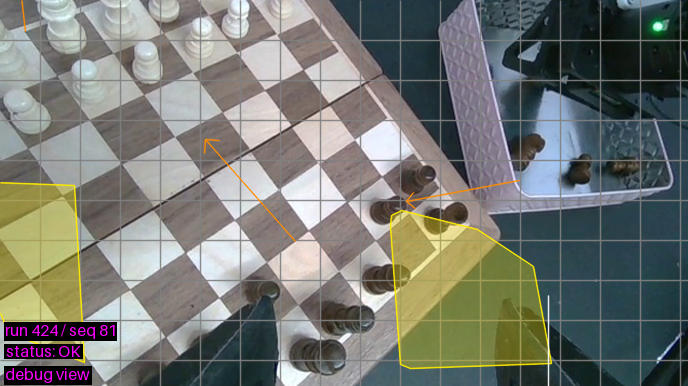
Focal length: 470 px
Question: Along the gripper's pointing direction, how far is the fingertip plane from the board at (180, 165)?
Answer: Only counting the approach direction, the board at (180, 165) is forward of the fingertip plane by 16.0 cm.

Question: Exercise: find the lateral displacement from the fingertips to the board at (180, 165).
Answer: Relative to the jaws, the side-to-side position of the board at (180, 165) is 11.6 cm to the left.

